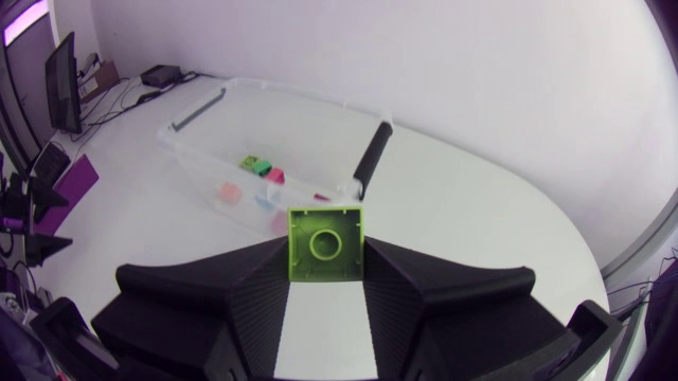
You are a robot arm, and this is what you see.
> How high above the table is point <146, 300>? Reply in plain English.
Its height is 28.8 cm.
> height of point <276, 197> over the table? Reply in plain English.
Its height is 16.9 cm.
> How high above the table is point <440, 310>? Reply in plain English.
It's 28.9 cm up.
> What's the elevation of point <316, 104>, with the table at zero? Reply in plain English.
It's 16.0 cm up.
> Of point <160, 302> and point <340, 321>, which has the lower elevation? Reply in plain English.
Point <340, 321> is lower.
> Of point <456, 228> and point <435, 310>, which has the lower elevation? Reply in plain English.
It's point <456, 228>.
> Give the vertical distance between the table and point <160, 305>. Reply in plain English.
It's 28.7 cm up.
